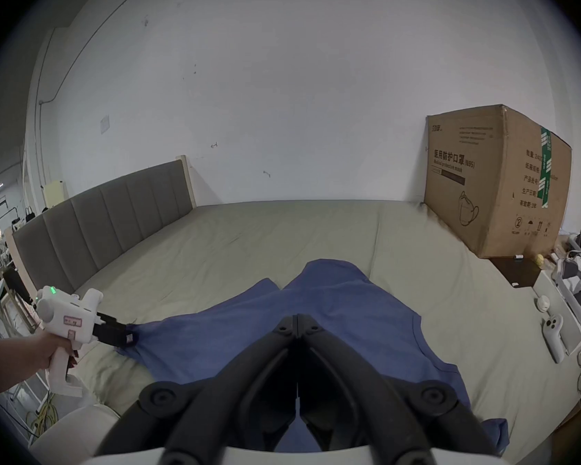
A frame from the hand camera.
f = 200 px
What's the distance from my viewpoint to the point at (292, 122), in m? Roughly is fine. The point at (292, 122) sits about 0.96 meters away.
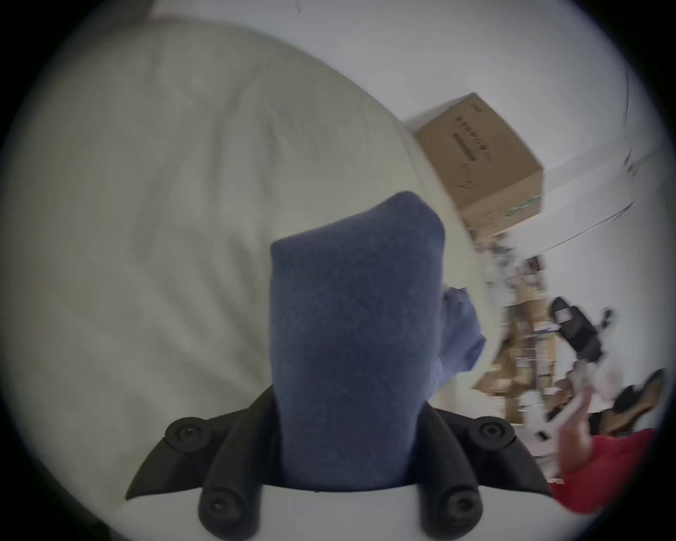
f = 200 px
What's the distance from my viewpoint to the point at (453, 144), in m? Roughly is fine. The point at (453, 144) sits about 0.79 meters away.
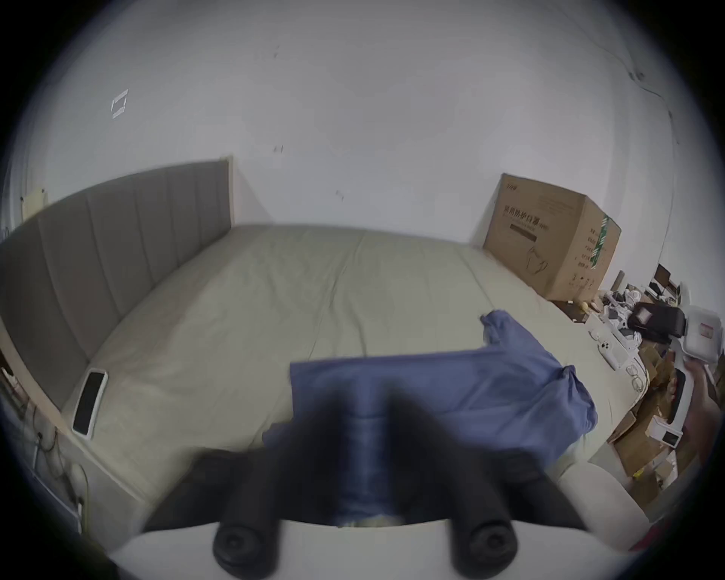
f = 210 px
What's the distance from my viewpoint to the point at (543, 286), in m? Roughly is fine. The point at (543, 286) sits about 0.75 meters away.
